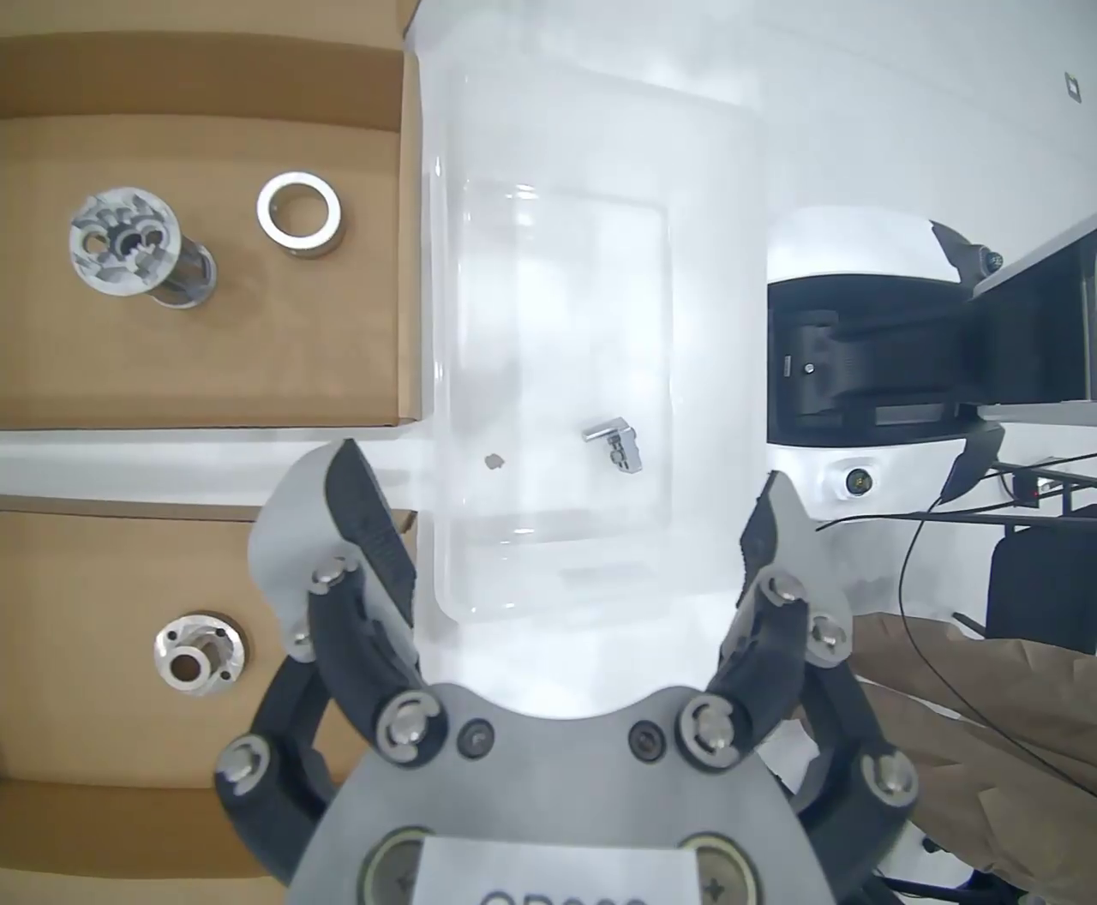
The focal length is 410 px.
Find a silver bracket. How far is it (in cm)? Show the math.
Position in the image: (619, 432)
Opposite edges: (598, 425), (641, 460)
Size in pixels = √((641 - 598)² + (460 - 425)²) = 55 px
Actual size ≈ 4.5 cm
Distance = focal length · actual size / size in pixels = 410 · 4.5 / 55 = 33.5 cm
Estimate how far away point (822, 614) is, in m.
0.083
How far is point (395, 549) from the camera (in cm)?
10.3
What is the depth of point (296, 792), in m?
0.065
